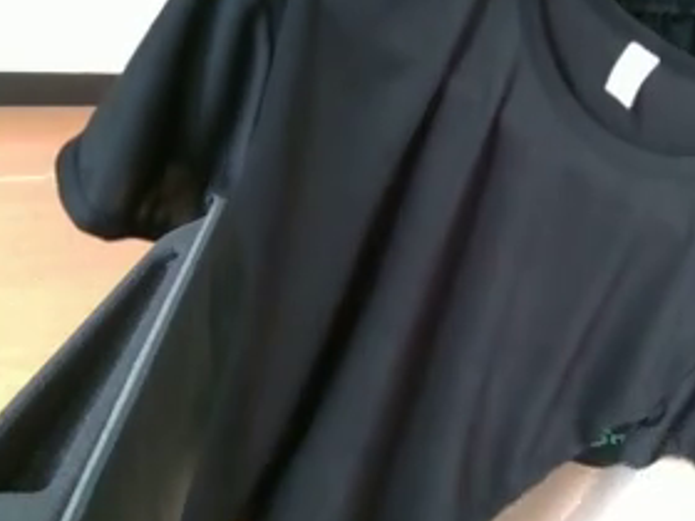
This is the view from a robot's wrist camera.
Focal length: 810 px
The camera is separated from the spot at column 663, row 6 by 0.52 m.
The extra depth of the spot at column 40, row 83 over the spot at column 83, row 251 is 0.25 m.
Weighing the spot at column 33, row 311 against the spot at column 53, row 31 for camera distance, the nearer is the spot at column 33, row 311.
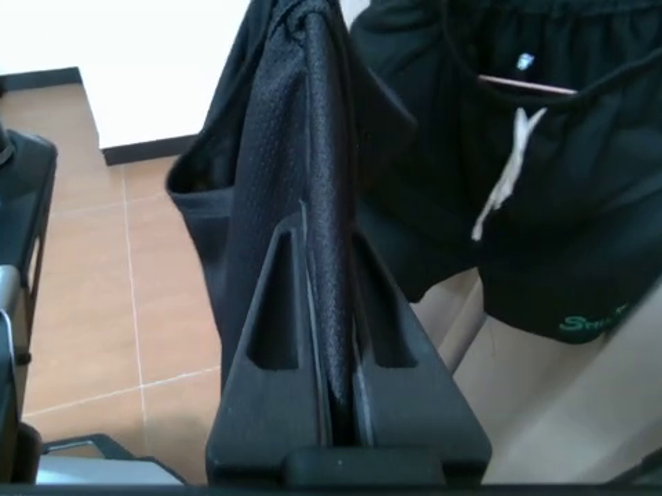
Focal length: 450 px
The camera is separated from the spot at column 160, row 175 by 1.71 m.
Weighing the spot at column 395, row 40 against the spot at column 475, row 243 for camera distance, the nearer is the spot at column 395, row 40.
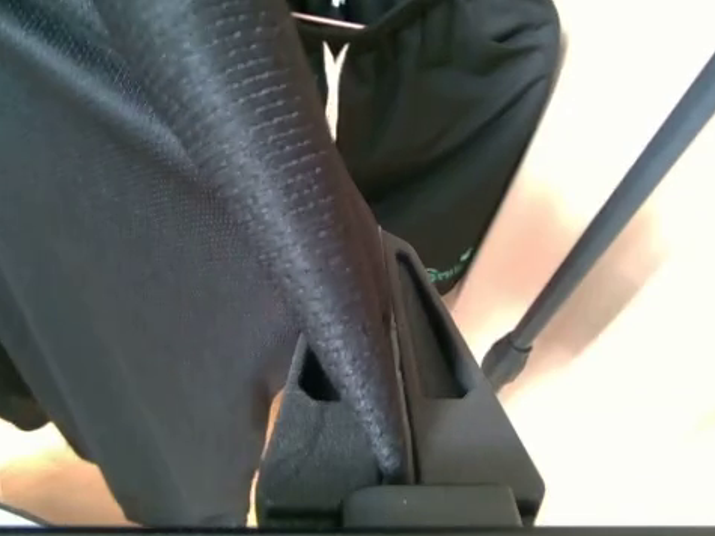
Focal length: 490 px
The camera is separated from the spot at column 450, row 23 by 0.47 m.
Weighing the spot at column 459, row 291 against the spot at column 581, row 219 for camera distance, the nearer is the spot at column 581, row 219.
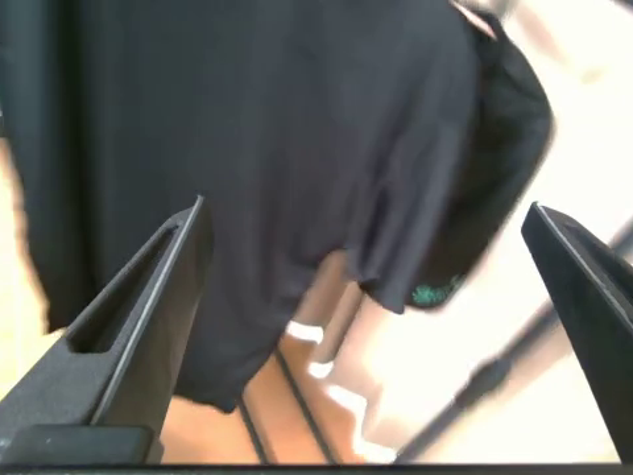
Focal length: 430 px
The camera is separated from the spot at column 1, row 330 by 1.14 m.
Weighing the spot at column 604, row 451 against the spot at column 482, row 21 for camera distance, the nearer is the spot at column 482, row 21.
